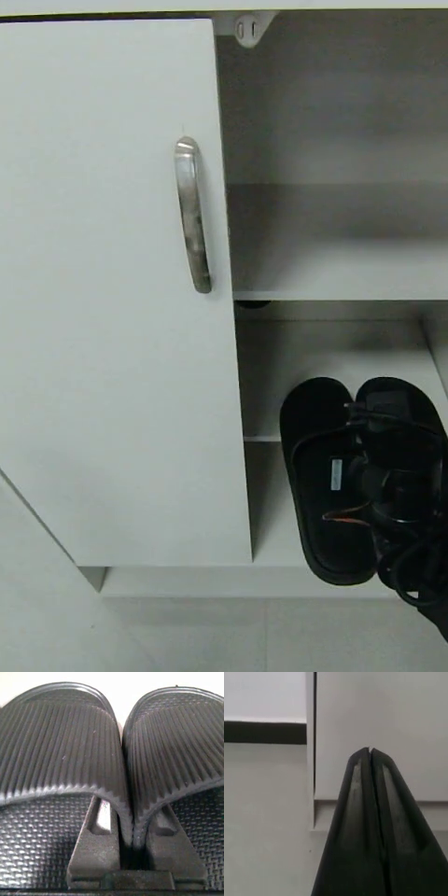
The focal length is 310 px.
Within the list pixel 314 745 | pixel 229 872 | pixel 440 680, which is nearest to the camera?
pixel 440 680

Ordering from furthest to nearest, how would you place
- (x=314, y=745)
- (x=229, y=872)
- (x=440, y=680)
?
(x=229, y=872), (x=314, y=745), (x=440, y=680)

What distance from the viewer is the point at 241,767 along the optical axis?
23.70 inches

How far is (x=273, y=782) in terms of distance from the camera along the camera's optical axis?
1.934 feet

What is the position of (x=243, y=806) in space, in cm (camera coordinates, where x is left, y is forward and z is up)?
(16.8, 56.0, -4.1)

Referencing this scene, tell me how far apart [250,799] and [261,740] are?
0.426 feet

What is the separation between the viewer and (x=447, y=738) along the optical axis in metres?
0.359

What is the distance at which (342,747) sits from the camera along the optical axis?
14.37 inches

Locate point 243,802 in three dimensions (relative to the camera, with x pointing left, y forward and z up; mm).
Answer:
(169, 565, -33)

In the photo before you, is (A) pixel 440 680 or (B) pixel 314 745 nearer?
(A) pixel 440 680

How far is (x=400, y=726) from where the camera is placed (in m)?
0.342

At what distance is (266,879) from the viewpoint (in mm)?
496

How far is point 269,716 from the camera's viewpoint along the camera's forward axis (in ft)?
1.938

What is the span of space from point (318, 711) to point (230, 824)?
1.023ft

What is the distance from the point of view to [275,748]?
0.630 metres

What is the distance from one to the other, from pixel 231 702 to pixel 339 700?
1.082 feet

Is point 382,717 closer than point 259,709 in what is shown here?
Yes

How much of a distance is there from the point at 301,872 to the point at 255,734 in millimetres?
286

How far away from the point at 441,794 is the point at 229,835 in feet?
1.171

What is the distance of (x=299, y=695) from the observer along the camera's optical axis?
0.559 metres

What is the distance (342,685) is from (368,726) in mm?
62

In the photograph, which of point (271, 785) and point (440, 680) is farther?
point (271, 785)

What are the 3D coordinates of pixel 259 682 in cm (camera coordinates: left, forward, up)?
(13.4, 53.7, 18.0)
